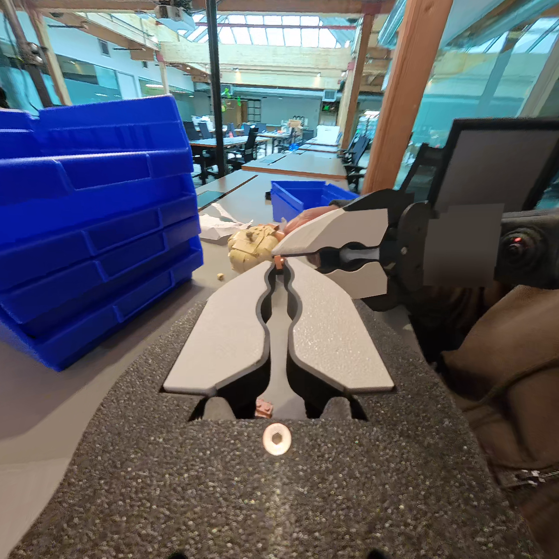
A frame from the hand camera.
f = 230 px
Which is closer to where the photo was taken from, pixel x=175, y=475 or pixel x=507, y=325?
pixel x=175, y=475
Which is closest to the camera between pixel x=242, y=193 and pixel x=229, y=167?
pixel x=242, y=193
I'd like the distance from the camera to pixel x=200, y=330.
8.2 centimetres
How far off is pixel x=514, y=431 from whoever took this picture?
20.4 centimetres
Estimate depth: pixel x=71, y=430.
18.1 centimetres
